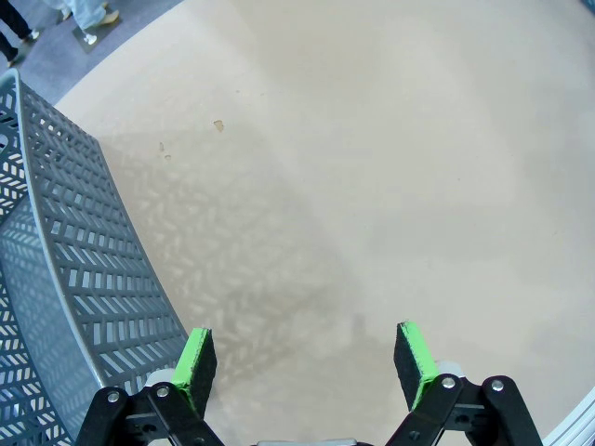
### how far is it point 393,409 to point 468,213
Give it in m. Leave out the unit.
0.163

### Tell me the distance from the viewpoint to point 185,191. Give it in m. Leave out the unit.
0.275

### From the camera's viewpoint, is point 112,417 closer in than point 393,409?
yes

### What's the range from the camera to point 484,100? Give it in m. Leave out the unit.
0.253

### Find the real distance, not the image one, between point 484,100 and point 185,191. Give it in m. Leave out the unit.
0.276

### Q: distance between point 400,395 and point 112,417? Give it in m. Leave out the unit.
0.214

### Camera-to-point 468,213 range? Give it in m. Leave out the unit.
0.241

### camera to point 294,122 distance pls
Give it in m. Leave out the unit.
0.272

